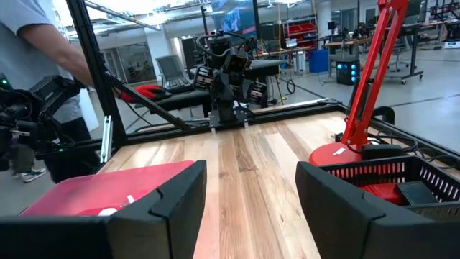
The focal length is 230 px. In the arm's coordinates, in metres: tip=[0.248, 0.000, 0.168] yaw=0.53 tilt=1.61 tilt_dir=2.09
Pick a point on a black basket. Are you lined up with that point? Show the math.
Black basket: at (399, 169)
Where the gripper would land if lowered straight down: below the picture
Error right in the picture ≈ 0.228 m
Error up in the picture ≈ 0.220 m
Picture right, in the arm's axes = (cos(yaw), sin(yaw)) = (cos(0.53), sin(0.53)) = (0.863, 0.506)
Picture up, in the arm's axes = (-sin(yaw), cos(yaw)) = (-0.506, 0.863)
Move = error right * picture right + error up * picture up = 0.228 * (0.863, 0.506) + 0.220 * (-0.506, 0.863) = (0.085, 0.305) m
Goal = tip + move = (0.248, 0.000) + (0.085, 0.305) = (0.333, 0.305) m
Length of the move = sqrt(0.085^2 + 0.305^2) = 0.317 m
Lined up (within 0.02 m)? 0.317 >= 0.02, so no
